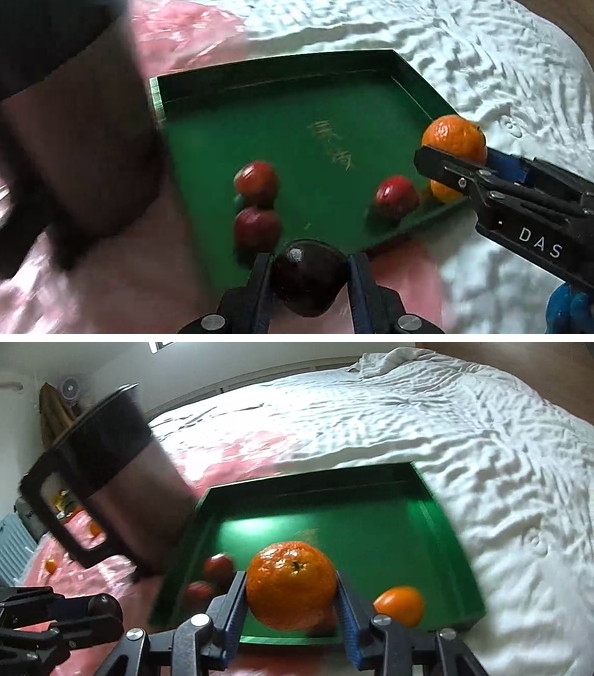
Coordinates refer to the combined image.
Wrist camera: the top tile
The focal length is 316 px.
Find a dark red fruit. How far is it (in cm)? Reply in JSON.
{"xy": [307, 284], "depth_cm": 10.3}
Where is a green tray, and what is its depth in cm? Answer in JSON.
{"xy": [358, 76], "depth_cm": 38.0}
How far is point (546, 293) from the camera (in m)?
0.220
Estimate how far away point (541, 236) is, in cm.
10.0
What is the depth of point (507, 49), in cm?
53.6
